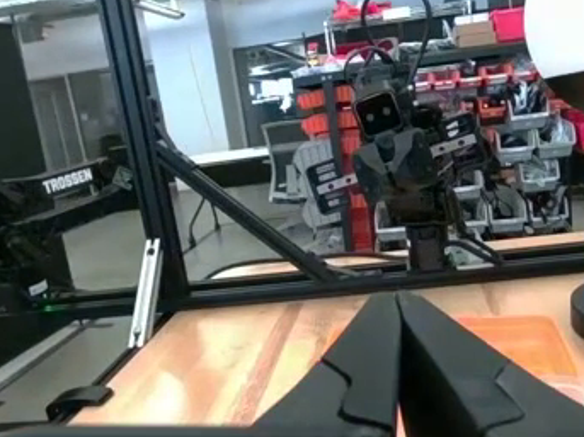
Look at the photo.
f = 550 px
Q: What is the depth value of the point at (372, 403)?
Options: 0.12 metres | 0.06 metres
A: 0.06 metres
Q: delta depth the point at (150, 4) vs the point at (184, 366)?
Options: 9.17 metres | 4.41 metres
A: 4.41 metres
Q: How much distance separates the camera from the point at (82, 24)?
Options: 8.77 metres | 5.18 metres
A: 5.18 metres
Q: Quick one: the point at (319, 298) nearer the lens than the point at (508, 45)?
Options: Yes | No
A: Yes
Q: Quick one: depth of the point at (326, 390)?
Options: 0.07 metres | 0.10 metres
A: 0.07 metres
